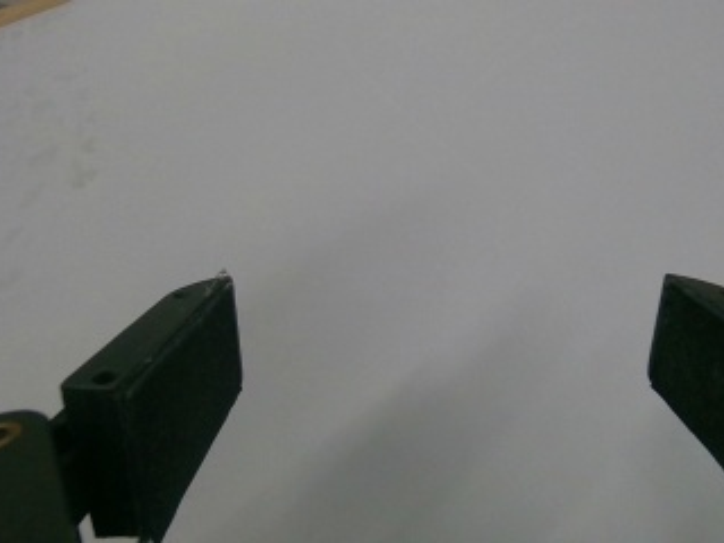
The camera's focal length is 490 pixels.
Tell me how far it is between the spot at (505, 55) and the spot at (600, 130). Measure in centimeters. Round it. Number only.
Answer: 7
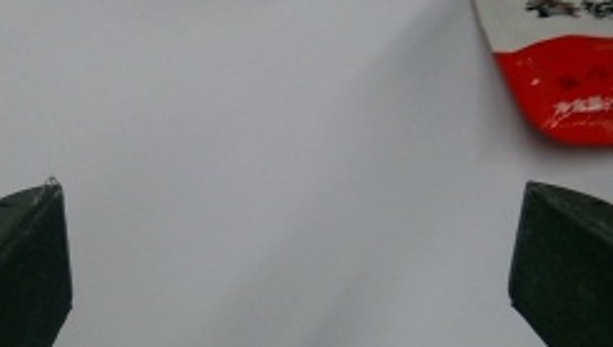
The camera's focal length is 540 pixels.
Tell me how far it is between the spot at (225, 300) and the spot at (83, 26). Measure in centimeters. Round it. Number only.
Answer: 20
